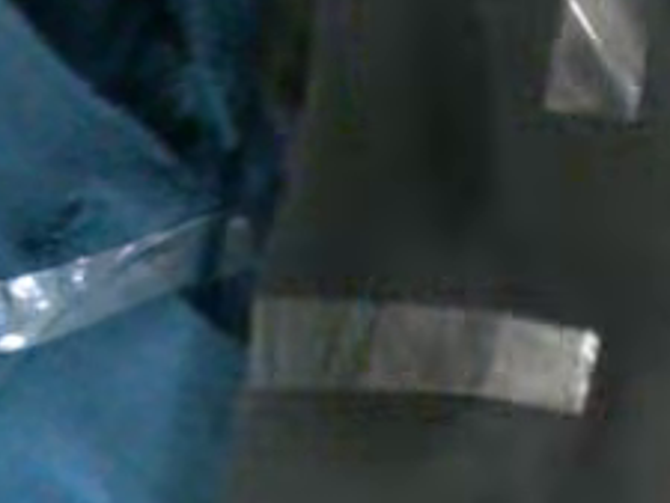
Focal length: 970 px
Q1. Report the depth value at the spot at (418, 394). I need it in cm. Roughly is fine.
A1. 14 centimeters

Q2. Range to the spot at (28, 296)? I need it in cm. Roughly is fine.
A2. 18 centimeters

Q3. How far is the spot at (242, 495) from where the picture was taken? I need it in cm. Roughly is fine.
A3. 14 centimeters

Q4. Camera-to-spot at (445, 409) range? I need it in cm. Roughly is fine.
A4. 14 centimeters

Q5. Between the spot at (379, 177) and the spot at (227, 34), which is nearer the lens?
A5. The spot at (379, 177)

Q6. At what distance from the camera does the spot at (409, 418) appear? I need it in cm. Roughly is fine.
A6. 14 centimeters

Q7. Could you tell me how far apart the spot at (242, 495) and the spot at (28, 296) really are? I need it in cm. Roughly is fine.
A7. 6 centimeters

